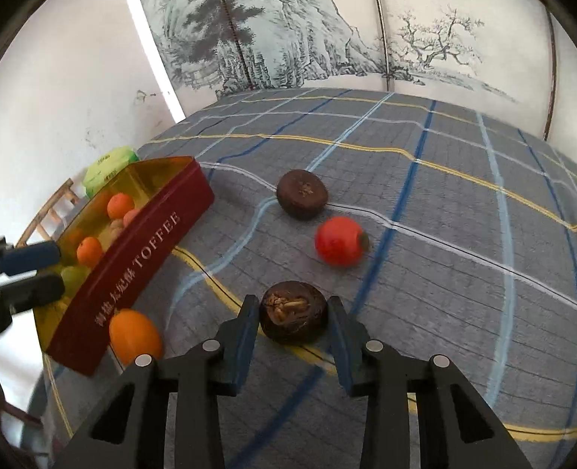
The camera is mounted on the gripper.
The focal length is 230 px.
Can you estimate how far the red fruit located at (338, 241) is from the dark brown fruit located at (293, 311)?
I get 5.0 cm.
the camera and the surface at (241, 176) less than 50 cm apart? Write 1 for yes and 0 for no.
1
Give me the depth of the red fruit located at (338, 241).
13.4 cm from the camera.
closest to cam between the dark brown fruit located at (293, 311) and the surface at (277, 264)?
Going with the dark brown fruit located at (293, 311).
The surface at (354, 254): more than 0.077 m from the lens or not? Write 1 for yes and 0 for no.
1
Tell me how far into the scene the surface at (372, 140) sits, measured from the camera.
Maybe 26.0 cm.
